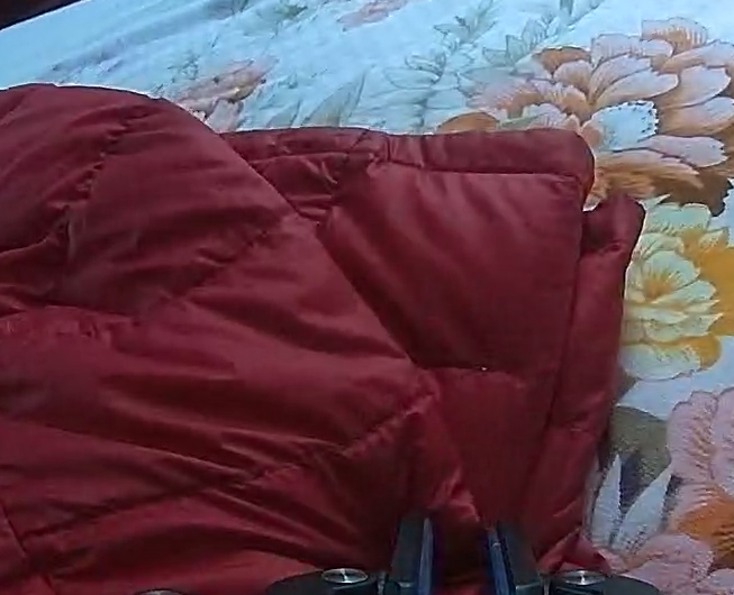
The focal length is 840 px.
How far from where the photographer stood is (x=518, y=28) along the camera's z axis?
340 mm

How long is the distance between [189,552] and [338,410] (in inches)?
1.37

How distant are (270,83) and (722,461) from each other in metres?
0.287

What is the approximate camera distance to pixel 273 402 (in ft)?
0.466

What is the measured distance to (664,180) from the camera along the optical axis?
0.238 meters

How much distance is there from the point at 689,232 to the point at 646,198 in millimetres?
21

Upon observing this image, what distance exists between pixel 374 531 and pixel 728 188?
0.153 m

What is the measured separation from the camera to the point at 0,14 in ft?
5.307

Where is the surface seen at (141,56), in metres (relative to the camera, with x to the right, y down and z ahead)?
(-0.137, -0.144, 0.479)

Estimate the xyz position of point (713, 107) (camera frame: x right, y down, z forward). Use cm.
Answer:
(11.2, -6.4, 25.4)

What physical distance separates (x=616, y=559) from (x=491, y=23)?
25.9 cm

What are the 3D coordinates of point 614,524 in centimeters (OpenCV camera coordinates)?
(5.1, 4.8, 16.7)

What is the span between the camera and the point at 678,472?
169 mm

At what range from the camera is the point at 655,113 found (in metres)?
0.263

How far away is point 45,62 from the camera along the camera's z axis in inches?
21.58

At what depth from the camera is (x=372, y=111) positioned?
331mm

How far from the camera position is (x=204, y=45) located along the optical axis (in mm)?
456

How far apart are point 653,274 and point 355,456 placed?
0.369ft
